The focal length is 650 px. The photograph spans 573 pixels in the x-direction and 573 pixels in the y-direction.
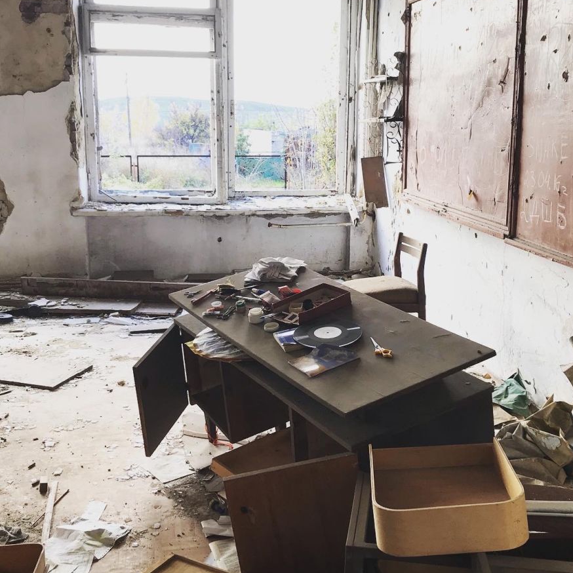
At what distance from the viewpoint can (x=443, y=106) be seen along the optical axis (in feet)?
12.6

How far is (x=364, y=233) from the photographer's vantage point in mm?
5548

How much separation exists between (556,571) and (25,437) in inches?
94.9

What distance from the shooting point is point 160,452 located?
291cm

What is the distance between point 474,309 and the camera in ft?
12.2

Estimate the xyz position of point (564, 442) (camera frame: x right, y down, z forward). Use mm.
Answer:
(1088, 611, 2547)

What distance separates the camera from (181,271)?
219 inches

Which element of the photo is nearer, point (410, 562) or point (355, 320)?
point (410, 562)

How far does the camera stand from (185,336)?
2919 millimetres

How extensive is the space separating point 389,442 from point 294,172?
408 cm

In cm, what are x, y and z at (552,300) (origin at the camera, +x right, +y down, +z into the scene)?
(120, 6, 292)

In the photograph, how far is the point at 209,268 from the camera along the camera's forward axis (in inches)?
219

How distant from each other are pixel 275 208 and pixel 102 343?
1903 mm

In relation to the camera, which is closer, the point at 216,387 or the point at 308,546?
the point at 308,546

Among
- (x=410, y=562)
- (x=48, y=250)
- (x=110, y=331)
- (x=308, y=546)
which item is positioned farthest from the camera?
(x=48, y=250)

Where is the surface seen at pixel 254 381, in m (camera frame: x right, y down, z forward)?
(-0.13, 0.39, 2.66)

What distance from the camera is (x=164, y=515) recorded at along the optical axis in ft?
8.06

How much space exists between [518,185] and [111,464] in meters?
2.24

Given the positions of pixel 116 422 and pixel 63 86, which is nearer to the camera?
pixel 116 422

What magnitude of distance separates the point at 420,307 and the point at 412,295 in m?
0.08

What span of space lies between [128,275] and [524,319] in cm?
339

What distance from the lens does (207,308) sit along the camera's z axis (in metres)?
2.75

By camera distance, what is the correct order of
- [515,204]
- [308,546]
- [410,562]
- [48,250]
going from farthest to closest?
[48,250], [515,204], [308,546], [410,562]
